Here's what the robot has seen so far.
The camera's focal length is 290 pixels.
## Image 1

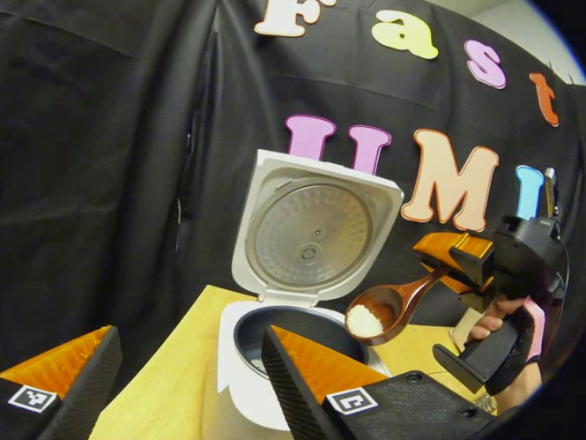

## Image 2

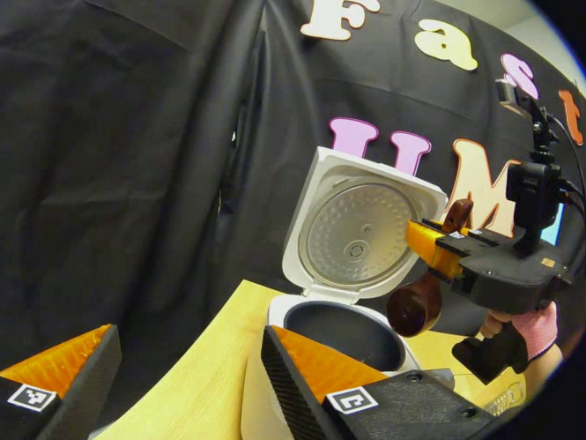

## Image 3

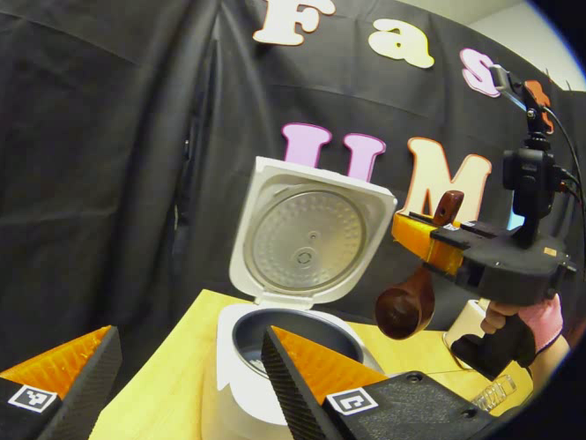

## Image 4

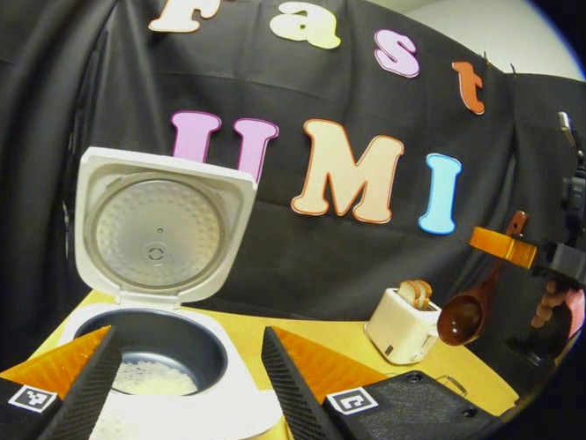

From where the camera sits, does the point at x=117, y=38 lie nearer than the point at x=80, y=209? No.
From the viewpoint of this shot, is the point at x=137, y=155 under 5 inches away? No.
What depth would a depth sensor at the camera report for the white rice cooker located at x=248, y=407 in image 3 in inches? 7.1
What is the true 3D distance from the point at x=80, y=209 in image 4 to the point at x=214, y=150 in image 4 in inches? 19.8
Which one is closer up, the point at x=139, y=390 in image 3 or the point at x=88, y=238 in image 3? point at x=139, y=390 in image 3
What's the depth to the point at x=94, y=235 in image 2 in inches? 15.1
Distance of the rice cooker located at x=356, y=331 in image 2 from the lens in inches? 17.2
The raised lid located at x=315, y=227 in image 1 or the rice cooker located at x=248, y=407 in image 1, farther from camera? raised lid
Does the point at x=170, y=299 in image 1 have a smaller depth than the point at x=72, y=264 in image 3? No.
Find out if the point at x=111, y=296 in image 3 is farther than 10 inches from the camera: Yes.
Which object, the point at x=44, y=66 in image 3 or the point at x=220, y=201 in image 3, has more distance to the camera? point at x=220, y=201 in image 3
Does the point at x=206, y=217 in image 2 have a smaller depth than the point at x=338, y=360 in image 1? No.
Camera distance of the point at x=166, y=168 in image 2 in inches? 20.8
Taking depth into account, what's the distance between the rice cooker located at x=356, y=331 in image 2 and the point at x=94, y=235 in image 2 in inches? 18.9
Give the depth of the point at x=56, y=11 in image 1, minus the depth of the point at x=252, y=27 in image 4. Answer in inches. -18.7
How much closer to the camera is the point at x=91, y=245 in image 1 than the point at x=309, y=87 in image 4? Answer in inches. 11.1
